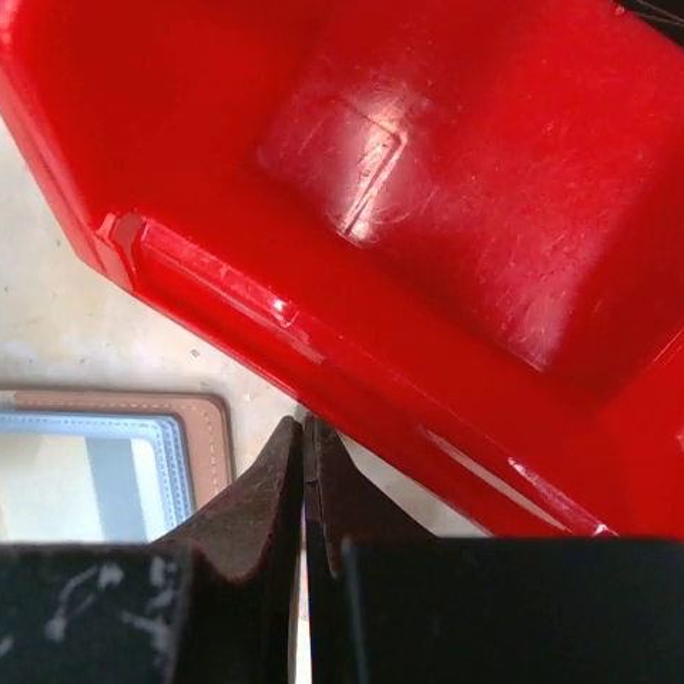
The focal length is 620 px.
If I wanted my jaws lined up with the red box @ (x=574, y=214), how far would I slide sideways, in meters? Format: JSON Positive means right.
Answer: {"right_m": 0.054}
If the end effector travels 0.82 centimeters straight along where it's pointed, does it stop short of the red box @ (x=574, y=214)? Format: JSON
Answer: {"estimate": true}
